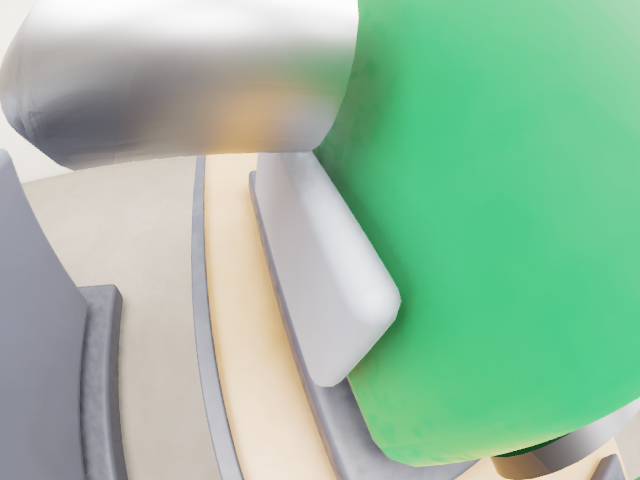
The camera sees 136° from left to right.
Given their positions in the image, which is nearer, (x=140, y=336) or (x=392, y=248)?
(x=392, y=248)

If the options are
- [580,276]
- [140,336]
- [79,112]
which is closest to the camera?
[580,276]

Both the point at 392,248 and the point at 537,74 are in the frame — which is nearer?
the point at 537,74

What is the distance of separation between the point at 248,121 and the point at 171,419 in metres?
1.200

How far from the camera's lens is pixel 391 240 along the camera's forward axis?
198mm

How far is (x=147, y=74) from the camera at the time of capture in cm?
10.1

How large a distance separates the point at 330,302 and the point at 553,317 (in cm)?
14.3

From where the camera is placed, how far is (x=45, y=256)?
59.6 centimetres

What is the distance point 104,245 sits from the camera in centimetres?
134.6

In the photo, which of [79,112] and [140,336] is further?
[140,336]

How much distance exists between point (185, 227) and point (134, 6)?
1.730 meters

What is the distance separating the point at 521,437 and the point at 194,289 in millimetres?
490

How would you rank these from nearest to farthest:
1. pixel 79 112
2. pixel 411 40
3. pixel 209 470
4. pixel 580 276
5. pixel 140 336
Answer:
pixel 580 276 → pixel 79 112 → pixel 411 40 → pixel 209 470 → pixel 140 336

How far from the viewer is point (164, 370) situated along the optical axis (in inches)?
38.01

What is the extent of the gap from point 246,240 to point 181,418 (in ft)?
2.897

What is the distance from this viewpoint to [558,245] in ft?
0.266

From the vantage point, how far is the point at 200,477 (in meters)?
0.678

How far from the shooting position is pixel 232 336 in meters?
0.413

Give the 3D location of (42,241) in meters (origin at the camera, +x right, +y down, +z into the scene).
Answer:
(-0.974, 0.005, 0.583)

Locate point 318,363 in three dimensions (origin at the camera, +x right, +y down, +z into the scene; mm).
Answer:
(-1, 115, 232)

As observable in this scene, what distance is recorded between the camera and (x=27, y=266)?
48.4cm

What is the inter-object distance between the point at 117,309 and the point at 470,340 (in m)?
1.426

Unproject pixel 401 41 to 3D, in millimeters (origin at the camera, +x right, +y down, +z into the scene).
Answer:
(58, -142, 150)
